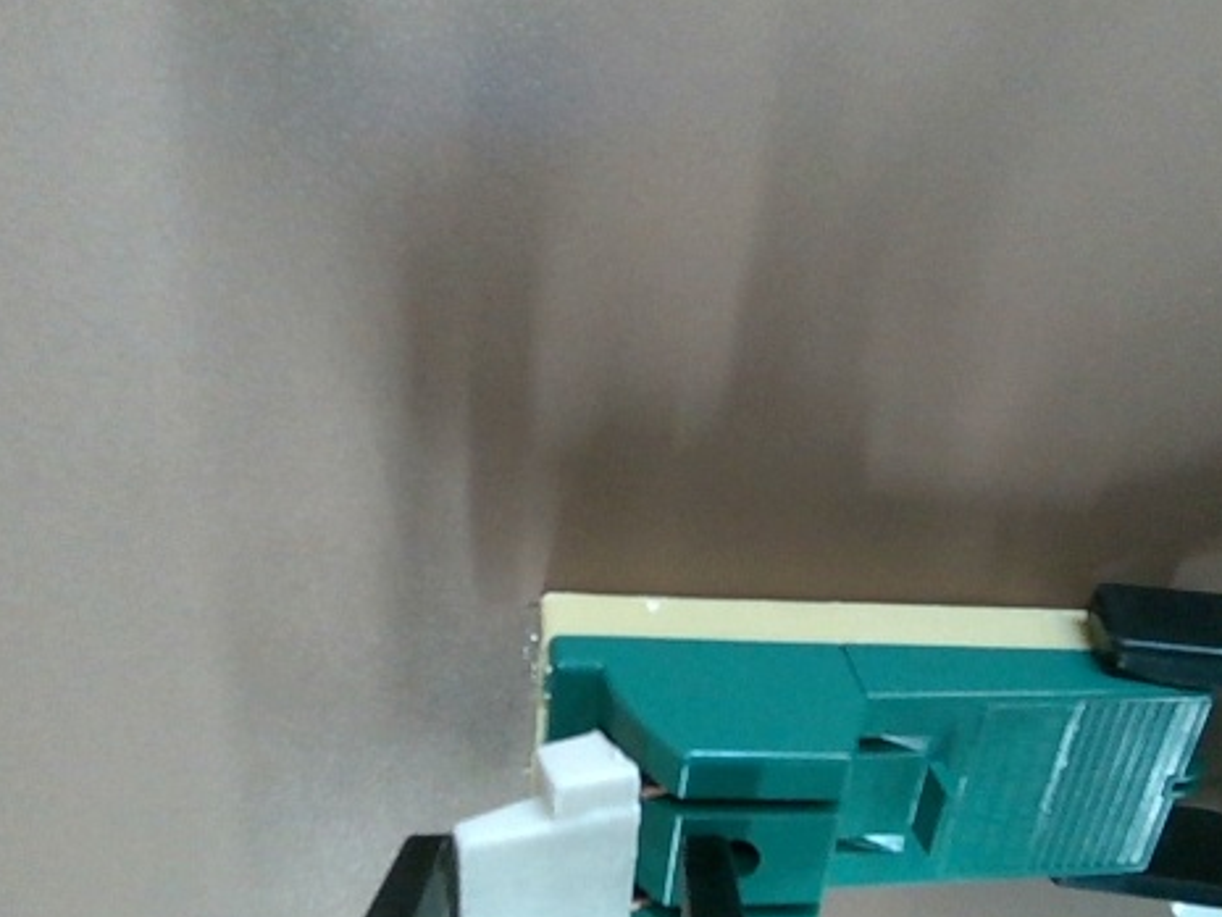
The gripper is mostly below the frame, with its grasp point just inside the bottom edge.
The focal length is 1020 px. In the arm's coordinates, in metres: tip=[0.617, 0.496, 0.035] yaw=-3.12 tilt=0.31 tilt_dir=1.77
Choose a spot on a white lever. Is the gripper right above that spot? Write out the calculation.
White lever: pixel (545, 876)
Where the gripper would land: (567, 905)
Error right in the picture ≈ -0.004 m
Error up in the picture ≈ 0.015 m
Picture right, in the arm's axes = (cos(yaw), sin(yaw)) = (cos(-3.12), sin(-3.12)) = (-1.000, -0.022)
Picture up, in the arm's axes = (-sin(yaw), cos(yaw)) = (0.022, -1.000)
Move = error right × picture right + error up × picture up = -0.004 × (-1.000, -0.022) + 0.015 × (0.022, -1.000) = (0.004, -0.015) m
New position = tip + move = (0.617, 0.496) + (0.004, -0.015) = (0.621, 0.481) m
Distance to move = √(0.004² + (-0.015)²) = 0.016 m
Lined up (within 0.02 m)? 0.016 < 0.02, so yes
